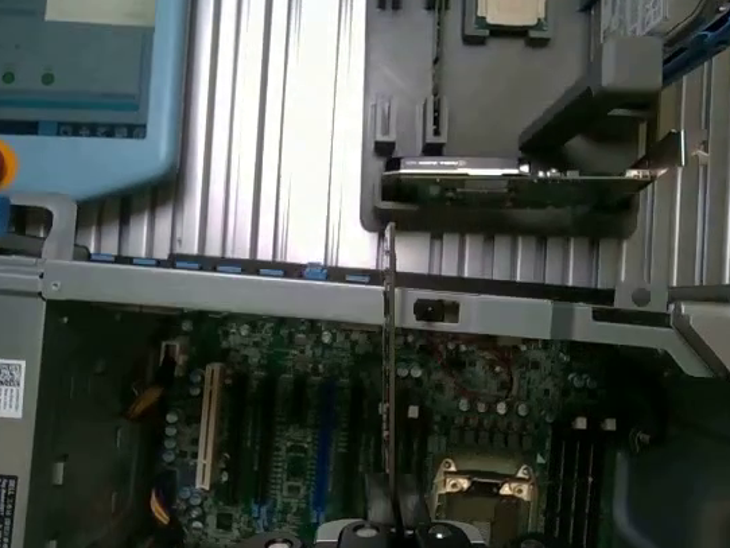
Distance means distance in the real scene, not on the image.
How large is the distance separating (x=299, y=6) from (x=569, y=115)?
0.745 feet

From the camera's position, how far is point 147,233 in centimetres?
39.8

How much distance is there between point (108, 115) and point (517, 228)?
12.09 inches

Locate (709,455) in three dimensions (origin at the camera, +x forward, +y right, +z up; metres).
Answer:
(0.286, 0.185, -0.098)

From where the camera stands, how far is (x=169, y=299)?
0.227m

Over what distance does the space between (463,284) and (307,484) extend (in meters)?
0.182

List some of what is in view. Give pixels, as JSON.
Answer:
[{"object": "ram", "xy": [391, 361]}]

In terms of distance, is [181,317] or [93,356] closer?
[93,356]

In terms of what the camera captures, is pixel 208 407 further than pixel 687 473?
Yes

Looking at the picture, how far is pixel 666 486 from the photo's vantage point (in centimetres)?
32.5

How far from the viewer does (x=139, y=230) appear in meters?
0.397

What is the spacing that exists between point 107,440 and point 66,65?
262 millimetres

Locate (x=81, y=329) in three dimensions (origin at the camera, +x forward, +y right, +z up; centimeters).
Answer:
(26.2, -14.3, -2.8)

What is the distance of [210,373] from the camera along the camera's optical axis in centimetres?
36.3

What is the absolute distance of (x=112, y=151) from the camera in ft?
1.174

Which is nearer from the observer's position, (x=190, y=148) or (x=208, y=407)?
(x=208, y=407)

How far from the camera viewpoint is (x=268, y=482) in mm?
373

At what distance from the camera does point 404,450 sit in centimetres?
37.4
